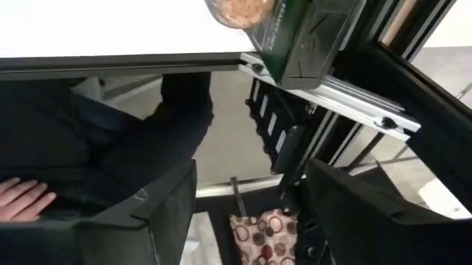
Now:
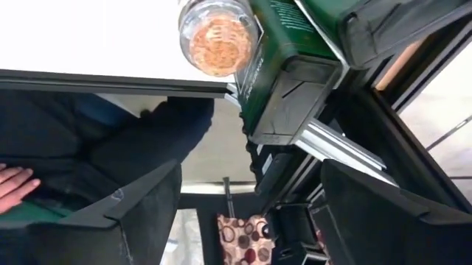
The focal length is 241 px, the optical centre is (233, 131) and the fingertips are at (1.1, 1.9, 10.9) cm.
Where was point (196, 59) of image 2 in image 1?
[225, 10]
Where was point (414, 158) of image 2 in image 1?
[435, 97]
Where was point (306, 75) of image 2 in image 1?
[330, 8]
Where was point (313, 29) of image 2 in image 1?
out of view
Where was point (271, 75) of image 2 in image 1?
[296, 14]
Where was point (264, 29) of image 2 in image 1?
out of view
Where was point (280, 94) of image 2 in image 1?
[307, 30]
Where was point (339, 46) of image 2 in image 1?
out of view
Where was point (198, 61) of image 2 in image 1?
[227, 11]
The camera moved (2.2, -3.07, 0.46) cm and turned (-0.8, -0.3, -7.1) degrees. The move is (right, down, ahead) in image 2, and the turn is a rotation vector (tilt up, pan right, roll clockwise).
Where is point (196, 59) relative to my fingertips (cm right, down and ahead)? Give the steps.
In image 1: (225, 10)
Lens distortion: small
Corrected for the turn = (225, 10) rotated by (0.8, 0.3, 7.1) degrees = (242, 6)
Parallax in y = 6 - 59 = -53 px
Pixels from centre = 6 - 131 = -125 px
Depth = (focal length · move down - pixels from centre · move ahead) / parallax = (241 · (-3.07) - (-125) · 0.46) / (-53) = (-739.87 - (-57.5)) / (-53) = -682.37 / (-53) = 12.9 cm
Right of the camera = (x - centre x) · depth / focal length = (196 - 233) · 12.9 / 241 = -2.0 cm
Down from the camera = (y - centre y) · depth / focal length = (59 - 131) · 12.9 / 241 = -3.9 cm
Offset = (right, down, depth) - fingertips = (-2.0, -3.9, 12.9) - (1.1, 1.9, 10.9) = (-3.1, -5.8, 2.0) cm
If I closed now, would that point be between the fingertips? no
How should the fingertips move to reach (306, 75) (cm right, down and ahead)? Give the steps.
In image 1: (330, 8)
Lens distortion: small
Corrected for the turn = (330, 8) rotated by (0.8, 0.3, 7.1) degrees = (347, 17)
Parallax in y = 17 - 75 = -58 px
Pixels from centre = 17 - 131 = -114 px
Depth = (focal length · move down - pixels from centre · move ahead) / parallax = (241 · (-3.07) - (-114) · 0.46) / (-58) = (-739.87 - (-52.44)) / (-58) = -687.43 / (-58) = 11.9 cm
Right of the camera = (x - centre x) · depth / focal length = (306 - 233) · 11.9 / 241 = 3.6 cm
Down from the camera = (y - centre y) · depth / focal length = (75 - 131) · 11.9 / 241 = -2.8 cm
Offset = (right, down, depth) - fingertips = (3.6, -2.8, 11.9) - (1.1, 1.9, 10.9) = (2.5, -4.7, 1.0) cm
If I closed now, would that point be between the fingertips? no
